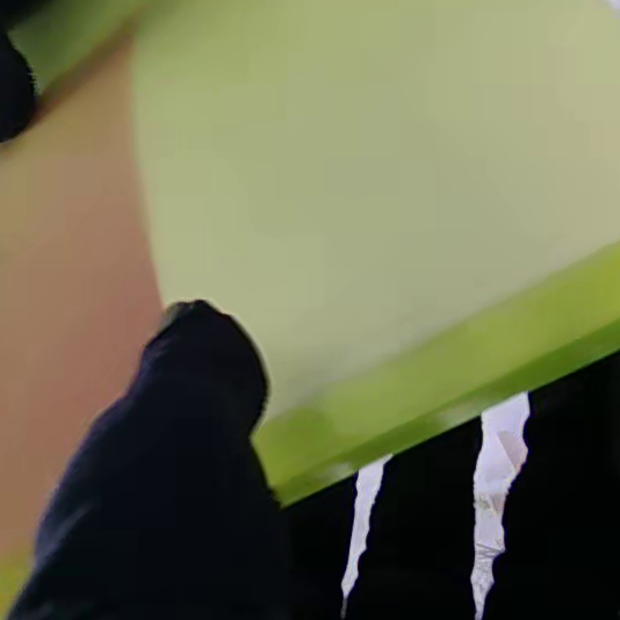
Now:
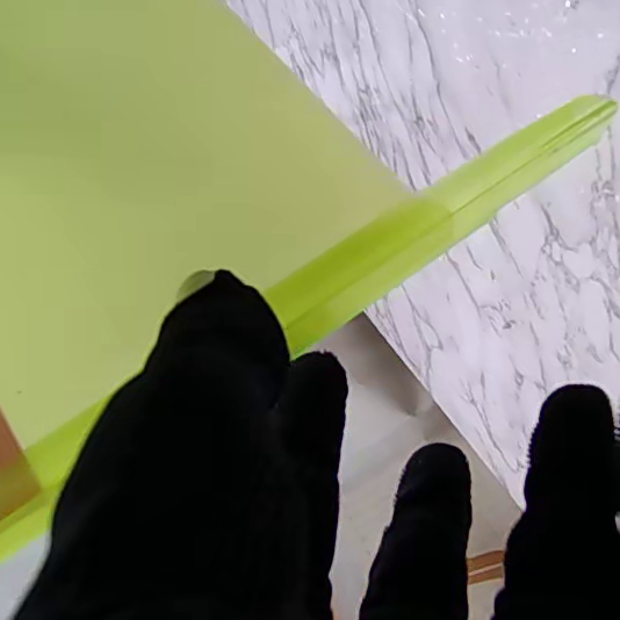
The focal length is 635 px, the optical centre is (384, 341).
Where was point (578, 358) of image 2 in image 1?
out of view
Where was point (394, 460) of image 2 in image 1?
out of view
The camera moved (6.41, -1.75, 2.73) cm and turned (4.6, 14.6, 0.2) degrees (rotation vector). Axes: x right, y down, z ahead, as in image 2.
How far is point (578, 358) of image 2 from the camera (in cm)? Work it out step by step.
Match in image 1: out of view, so can't triangulate
Estimated depth ≈ 32.2 cm
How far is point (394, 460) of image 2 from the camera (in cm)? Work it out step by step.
Match in image 1: out of view, so can't triangulate
Estimated depth ≈ 69.4 cm
